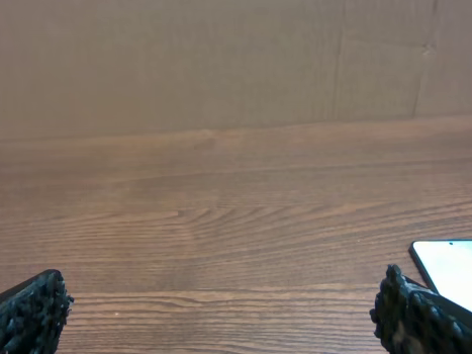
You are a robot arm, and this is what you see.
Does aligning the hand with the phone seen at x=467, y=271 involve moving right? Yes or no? Yes.
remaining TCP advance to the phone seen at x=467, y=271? Approx. 146 mm.
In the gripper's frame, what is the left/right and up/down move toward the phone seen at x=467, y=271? 210 mm right, then 130 mm down.
